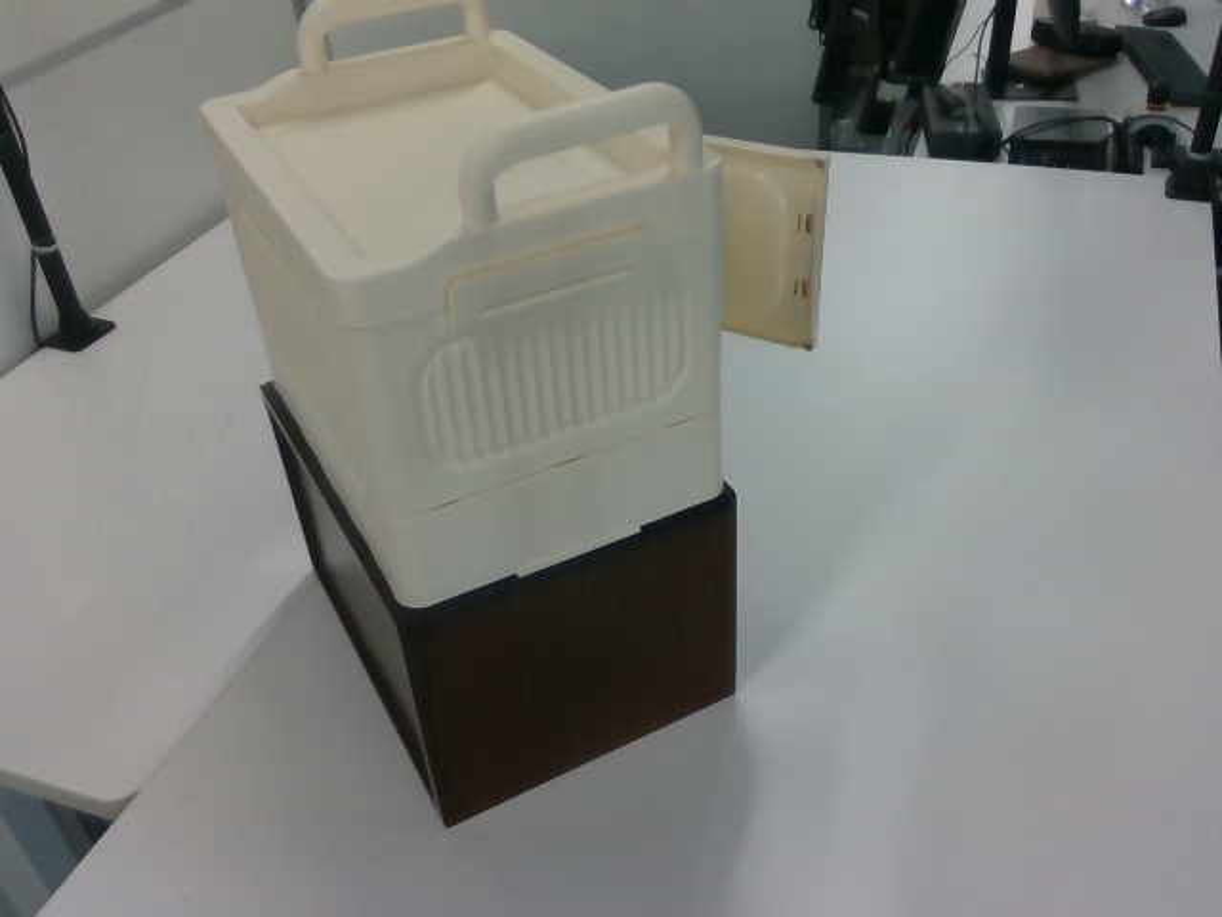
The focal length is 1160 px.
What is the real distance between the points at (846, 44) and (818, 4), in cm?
3.6
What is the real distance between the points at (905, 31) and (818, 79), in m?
0.110
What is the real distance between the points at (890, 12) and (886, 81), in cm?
4.3
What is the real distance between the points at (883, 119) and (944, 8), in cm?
8.1
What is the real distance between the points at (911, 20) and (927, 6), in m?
0.013
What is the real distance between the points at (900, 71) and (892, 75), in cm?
0.8
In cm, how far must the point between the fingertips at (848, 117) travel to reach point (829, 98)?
3.4
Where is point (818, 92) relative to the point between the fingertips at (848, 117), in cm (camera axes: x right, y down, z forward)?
-1.8, -2.4, 2.0
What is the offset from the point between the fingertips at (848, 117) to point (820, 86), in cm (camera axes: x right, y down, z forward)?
-1.7, -2.7, 1.8
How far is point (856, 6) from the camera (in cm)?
79.3
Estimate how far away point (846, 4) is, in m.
0.799
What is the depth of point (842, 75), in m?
0.844
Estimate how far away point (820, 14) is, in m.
0.835
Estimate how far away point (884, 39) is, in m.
0.760
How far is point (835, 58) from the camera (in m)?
0.835
